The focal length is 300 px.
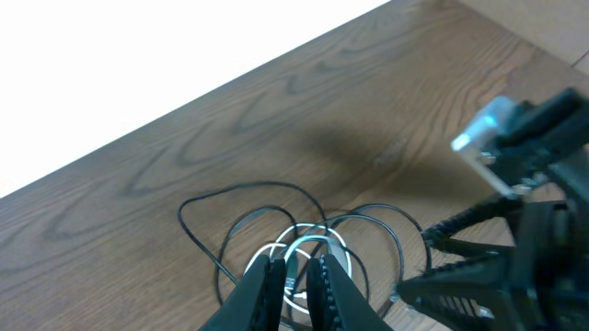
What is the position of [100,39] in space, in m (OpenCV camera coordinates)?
(-0.253, -0.164, 0.382)

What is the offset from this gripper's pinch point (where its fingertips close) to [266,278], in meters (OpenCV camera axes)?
(-0.007, -0.003, -0.015)

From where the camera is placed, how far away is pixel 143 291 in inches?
15.31

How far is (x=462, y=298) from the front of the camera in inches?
6.12

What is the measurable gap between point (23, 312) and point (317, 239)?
385 millimetres

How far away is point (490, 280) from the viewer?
13.9 centimetres

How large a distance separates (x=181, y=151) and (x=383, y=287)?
376 mm

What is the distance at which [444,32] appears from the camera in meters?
0.70

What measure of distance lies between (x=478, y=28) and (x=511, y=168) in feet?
2.50

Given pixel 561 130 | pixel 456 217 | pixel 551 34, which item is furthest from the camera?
pixel 551 34

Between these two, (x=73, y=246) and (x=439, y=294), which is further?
(x=73, y=246)

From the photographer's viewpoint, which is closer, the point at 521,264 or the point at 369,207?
the point at 521,264

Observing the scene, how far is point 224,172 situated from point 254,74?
225 millimetres

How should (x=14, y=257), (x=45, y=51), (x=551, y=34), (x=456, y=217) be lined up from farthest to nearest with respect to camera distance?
(x=551, y=34)
(x=14, y=257)
(x=45, y=51)
(x=456, y=217)

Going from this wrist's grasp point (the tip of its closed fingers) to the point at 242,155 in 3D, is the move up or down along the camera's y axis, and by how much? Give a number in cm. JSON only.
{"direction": "up", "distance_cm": 5.1}

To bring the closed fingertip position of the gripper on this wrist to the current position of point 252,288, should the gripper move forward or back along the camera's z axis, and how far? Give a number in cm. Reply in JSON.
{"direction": "back", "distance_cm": 2.5}

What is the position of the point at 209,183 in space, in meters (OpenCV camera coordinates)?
(-0.138, 0.027, 0.472)

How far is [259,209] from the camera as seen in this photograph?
0.46 meters

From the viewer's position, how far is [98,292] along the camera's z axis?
15.18 inches

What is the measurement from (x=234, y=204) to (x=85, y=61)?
27.7cm

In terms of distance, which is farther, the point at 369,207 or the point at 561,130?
the point at 369,207

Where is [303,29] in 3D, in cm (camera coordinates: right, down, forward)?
(1.3, -28.4, 62.1)

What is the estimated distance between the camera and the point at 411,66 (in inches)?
24.98

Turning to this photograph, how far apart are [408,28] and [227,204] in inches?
23.12

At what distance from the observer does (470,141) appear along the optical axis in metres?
0.14

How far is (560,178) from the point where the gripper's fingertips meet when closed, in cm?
11.4

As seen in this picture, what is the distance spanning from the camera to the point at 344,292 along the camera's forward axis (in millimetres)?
67
